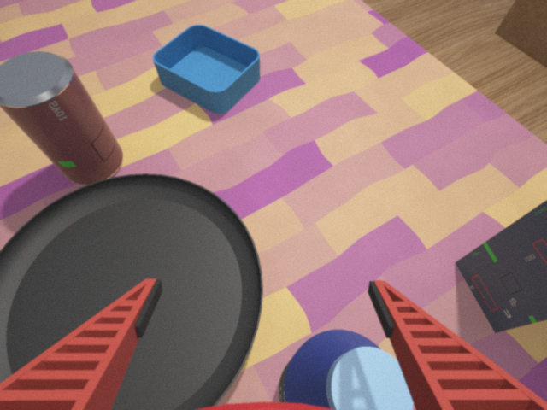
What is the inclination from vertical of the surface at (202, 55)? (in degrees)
90
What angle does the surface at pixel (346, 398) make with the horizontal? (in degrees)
0
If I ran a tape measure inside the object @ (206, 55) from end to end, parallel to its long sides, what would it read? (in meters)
0.11
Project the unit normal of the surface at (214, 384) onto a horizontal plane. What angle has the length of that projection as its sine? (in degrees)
30
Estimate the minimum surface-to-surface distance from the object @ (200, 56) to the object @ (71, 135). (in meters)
0.10
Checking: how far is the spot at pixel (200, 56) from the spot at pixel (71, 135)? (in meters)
0.24
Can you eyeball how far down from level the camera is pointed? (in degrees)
61
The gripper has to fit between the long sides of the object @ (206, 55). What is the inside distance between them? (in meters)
0.09
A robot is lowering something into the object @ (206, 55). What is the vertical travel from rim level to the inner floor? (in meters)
0.03
